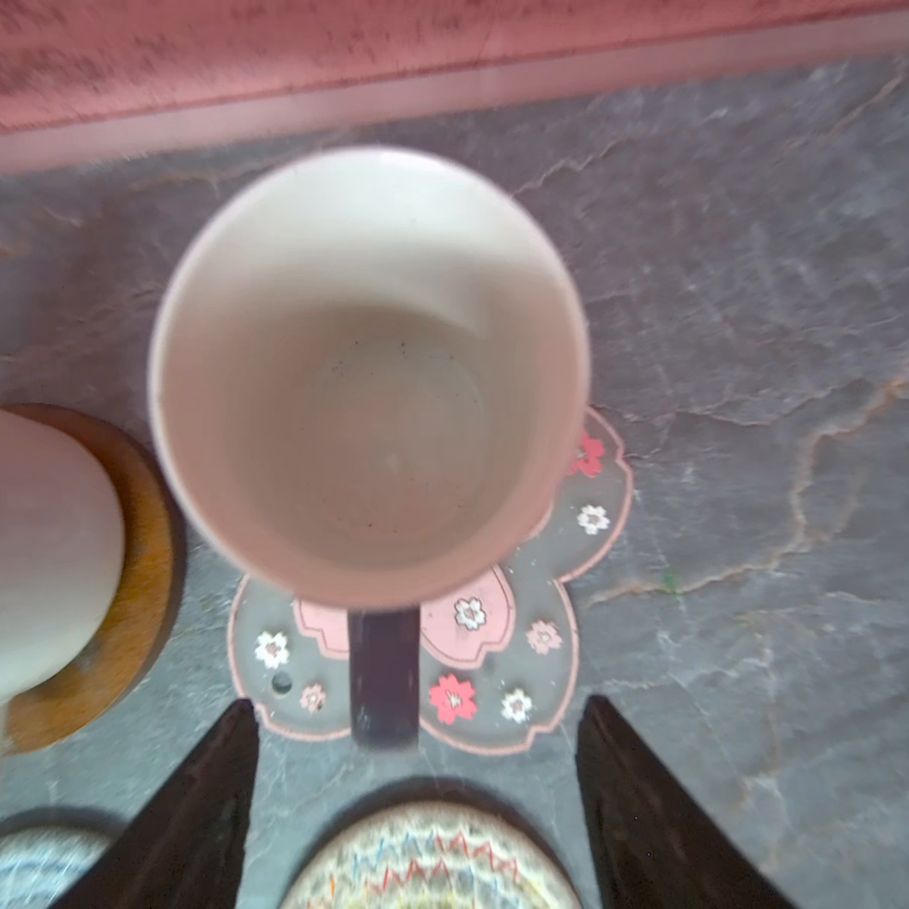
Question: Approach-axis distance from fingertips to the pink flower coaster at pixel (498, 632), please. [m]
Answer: About 0.067 meters

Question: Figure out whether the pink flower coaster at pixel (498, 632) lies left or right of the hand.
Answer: Right

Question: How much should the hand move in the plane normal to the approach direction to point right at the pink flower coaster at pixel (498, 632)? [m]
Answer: Right 0.032 meters / down 0.047 meters

